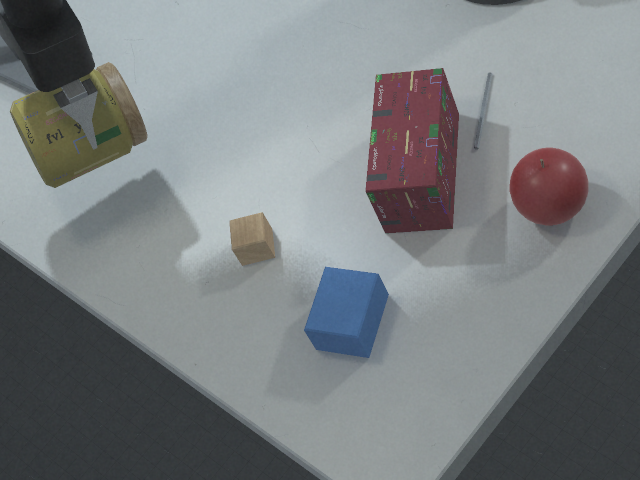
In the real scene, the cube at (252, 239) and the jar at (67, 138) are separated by 0.19 meters, point to point.
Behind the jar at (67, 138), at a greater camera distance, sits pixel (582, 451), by 0.73 meters.
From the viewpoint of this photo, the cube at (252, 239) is 1.31 meters away.
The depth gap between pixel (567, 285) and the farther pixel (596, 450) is 0.77 meters.
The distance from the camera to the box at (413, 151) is 1.26 meters.
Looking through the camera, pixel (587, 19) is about 1.38 meters away.
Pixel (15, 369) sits 2.35 meters from the camera.
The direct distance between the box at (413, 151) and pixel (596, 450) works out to 0.88 meters.
